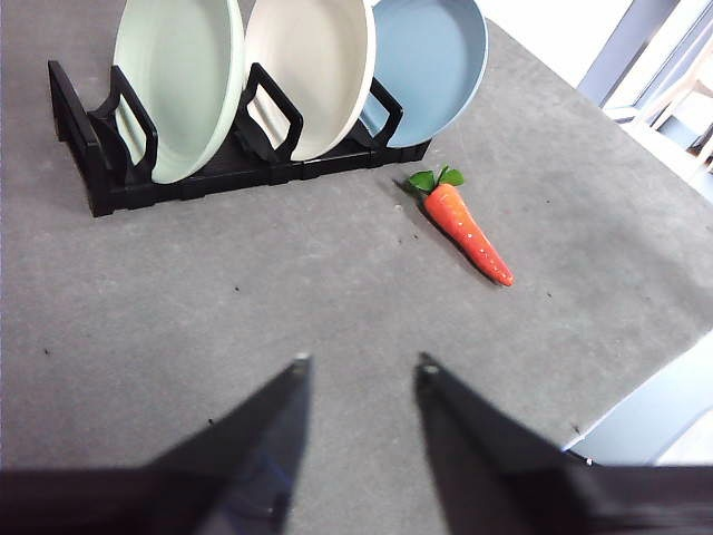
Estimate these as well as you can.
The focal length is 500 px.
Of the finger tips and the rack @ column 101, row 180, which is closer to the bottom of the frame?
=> The finger tips.
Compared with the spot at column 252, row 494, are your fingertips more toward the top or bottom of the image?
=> Top.
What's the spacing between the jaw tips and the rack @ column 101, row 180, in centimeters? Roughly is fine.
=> 37 cm.
